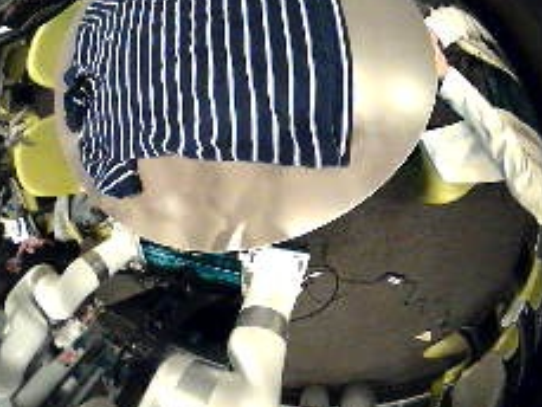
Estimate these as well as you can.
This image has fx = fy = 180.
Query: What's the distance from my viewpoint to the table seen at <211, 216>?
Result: I'd say 29.9 cm.
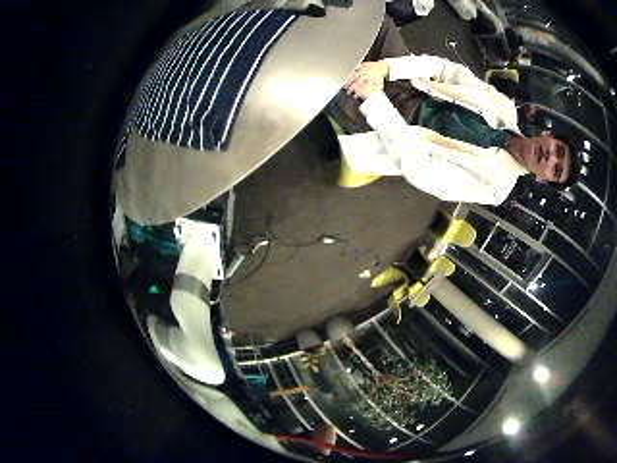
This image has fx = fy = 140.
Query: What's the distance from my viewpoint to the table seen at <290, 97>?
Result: I'd say 18.3 cm.
